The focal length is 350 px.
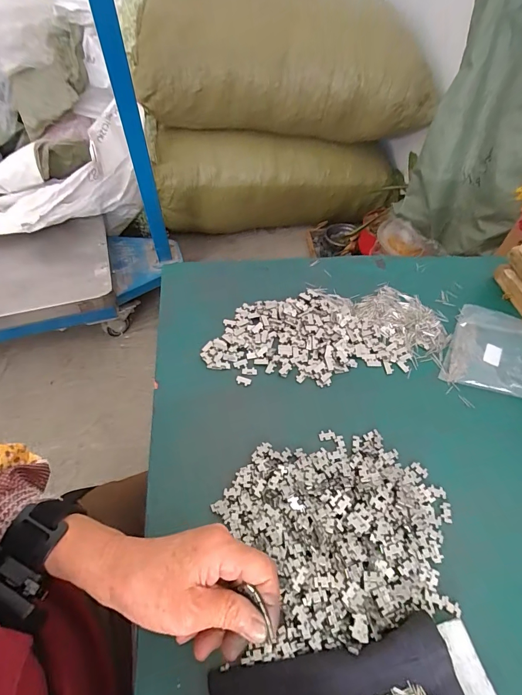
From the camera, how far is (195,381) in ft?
1.361

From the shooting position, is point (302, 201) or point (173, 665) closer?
point (173, 665)

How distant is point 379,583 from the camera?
29.9 cm

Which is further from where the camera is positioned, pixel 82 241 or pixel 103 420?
pixel 82 241

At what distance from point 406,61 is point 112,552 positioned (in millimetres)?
1522

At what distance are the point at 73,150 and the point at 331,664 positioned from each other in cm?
148.4

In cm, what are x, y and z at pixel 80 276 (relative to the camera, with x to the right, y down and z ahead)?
(-54.7, -21.4, 105.3)

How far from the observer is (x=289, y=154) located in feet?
4.405

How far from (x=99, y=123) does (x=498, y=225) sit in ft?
4.663

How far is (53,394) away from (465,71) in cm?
144.6

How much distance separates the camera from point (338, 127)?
1288 mm

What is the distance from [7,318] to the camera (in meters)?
1.007

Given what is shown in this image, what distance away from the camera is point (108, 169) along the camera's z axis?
1.284 m

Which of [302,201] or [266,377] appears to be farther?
[302,201]

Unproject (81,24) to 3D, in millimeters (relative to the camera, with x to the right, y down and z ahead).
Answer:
(-738, -1329, 1433)

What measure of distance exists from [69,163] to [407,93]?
1.166 metres

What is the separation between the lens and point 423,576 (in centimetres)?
30.6

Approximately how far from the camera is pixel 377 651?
0.267 meters

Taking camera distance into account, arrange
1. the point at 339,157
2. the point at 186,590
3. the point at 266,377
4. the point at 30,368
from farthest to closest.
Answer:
1. the point at 339,157
2. the point at 30,368
3. the point at 266,377
4. the point at 186,590

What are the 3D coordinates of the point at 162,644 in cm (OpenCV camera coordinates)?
(-8.0, 24.3, 28.5)

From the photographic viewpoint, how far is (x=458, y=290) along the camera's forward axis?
51.5 centimetres

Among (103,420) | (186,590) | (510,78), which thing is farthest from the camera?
(103,420)

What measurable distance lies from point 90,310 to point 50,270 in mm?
181
